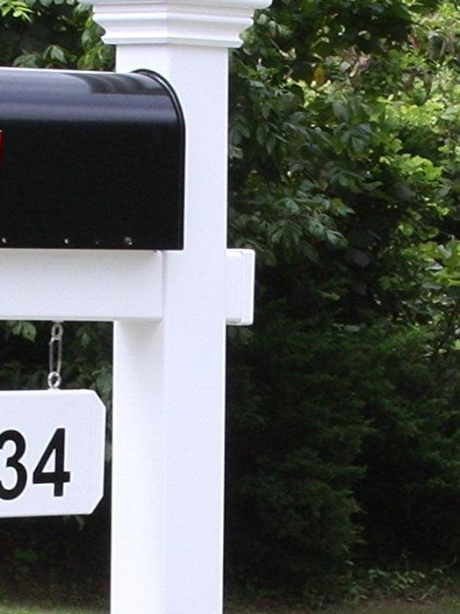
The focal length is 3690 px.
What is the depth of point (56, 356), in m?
6.95
